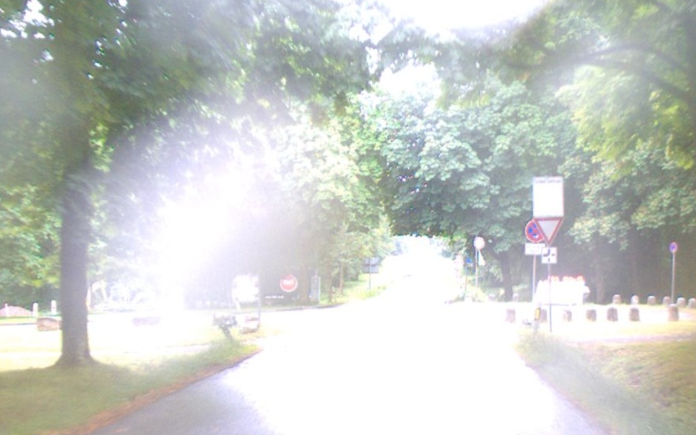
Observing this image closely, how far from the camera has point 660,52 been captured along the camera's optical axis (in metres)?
25.4

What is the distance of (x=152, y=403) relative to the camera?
1739cm

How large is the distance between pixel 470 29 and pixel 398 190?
5087cm

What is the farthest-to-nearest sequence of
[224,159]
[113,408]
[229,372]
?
[224,159], [229,372], [113,408]

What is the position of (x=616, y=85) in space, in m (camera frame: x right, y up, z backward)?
(6.25, 2.94, -31.23)

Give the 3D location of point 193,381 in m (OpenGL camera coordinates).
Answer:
(-2.33, -2.38, -20.76)

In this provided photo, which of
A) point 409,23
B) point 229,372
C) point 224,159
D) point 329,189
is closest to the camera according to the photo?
point 229,372

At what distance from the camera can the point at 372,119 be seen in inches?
2996

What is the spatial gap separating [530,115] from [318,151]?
1175 cm

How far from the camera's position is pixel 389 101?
76.5 m

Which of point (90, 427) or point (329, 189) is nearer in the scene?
point (90, 427)

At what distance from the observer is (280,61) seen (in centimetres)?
2538

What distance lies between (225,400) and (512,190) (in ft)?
186

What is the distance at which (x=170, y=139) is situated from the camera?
94.4 feet

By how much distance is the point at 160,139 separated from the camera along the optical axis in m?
30.4

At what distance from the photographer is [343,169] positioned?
73165 millimetres

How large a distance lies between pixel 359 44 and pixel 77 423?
10.4m

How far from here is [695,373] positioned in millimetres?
23901

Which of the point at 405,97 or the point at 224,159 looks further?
the point at 405,97

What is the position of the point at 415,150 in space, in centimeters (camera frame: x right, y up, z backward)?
(371, 352, -7482)

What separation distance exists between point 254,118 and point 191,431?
15057 mm

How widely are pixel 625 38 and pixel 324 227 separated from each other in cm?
4786

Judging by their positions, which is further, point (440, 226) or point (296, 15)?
point (440, 226)
